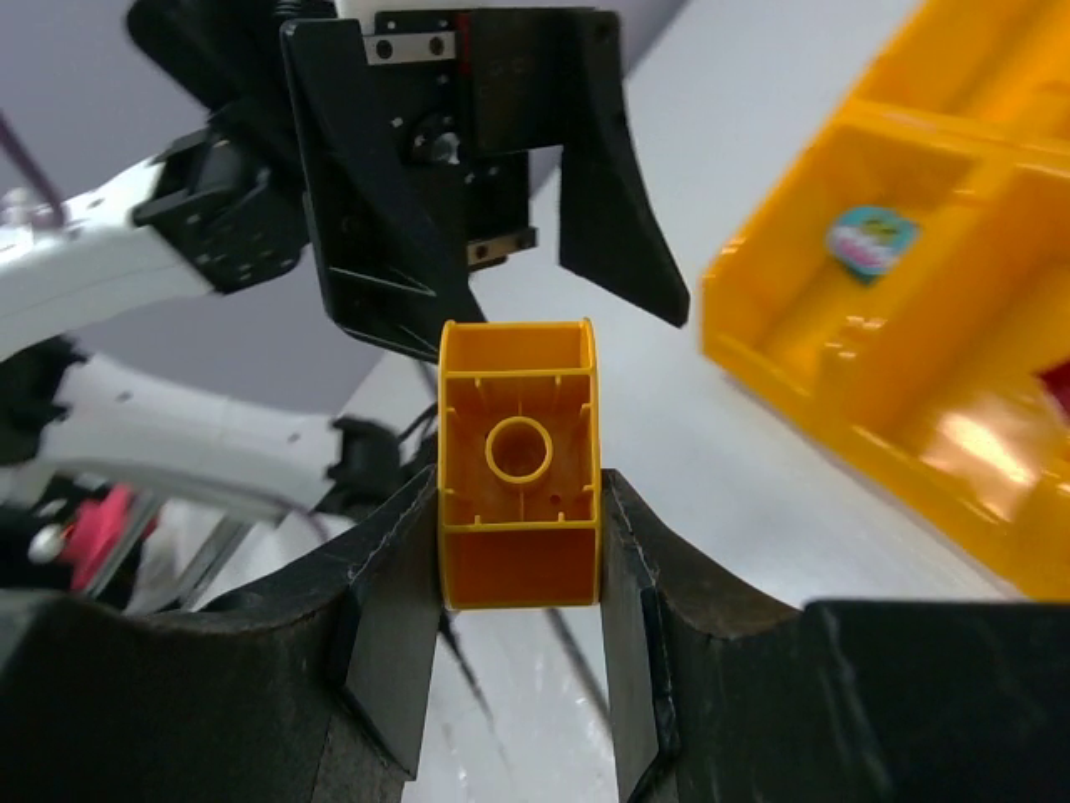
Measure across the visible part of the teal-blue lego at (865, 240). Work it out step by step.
True size ≈ 4.3 cm
Edges: (843, 265), (892, 213)
Size in pixels = √((892 − 843)² + (265 − 213)²) = 71 px
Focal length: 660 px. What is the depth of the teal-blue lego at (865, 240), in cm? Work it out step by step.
Depth = focal length × true size / size in pixels = 660 × 4.3 / 71 = 40.0 cm
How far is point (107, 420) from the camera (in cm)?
44.7
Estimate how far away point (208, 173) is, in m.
0.307
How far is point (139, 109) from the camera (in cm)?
62.3
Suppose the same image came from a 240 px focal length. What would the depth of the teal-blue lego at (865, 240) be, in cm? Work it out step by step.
Depth = focal length × true size / size in pixels = 240 × 4.3 / 71 = 14.5 cm
